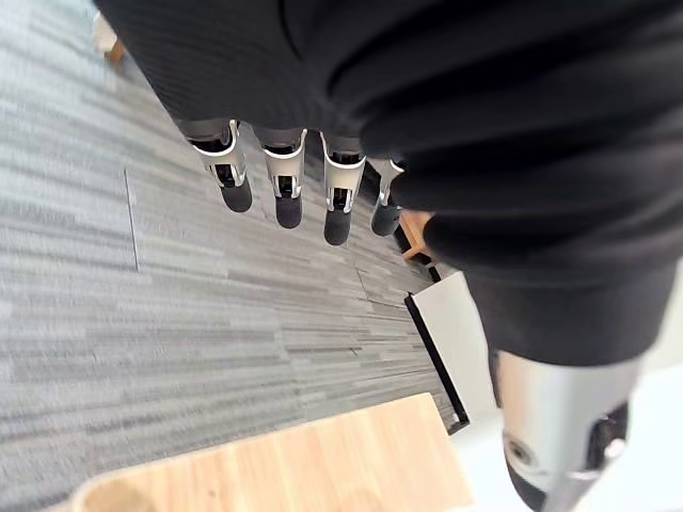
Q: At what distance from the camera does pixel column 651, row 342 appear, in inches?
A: 2.4in
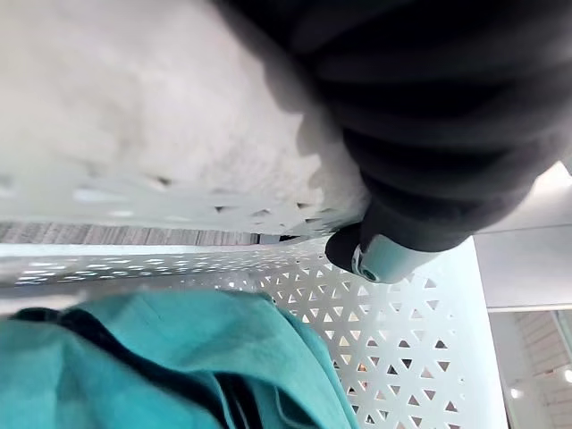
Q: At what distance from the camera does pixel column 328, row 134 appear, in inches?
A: 2.5in
